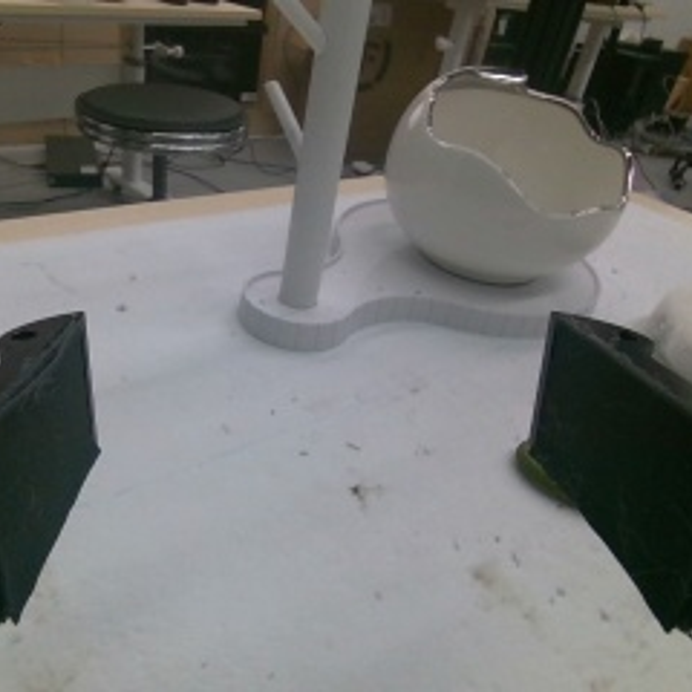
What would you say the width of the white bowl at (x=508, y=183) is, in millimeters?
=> 123 mm
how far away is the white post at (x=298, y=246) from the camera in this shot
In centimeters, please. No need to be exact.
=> 30 cm
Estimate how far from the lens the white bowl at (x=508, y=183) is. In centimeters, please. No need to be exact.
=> 31 cm
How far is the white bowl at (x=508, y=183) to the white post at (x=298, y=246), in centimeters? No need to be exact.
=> 11 cm
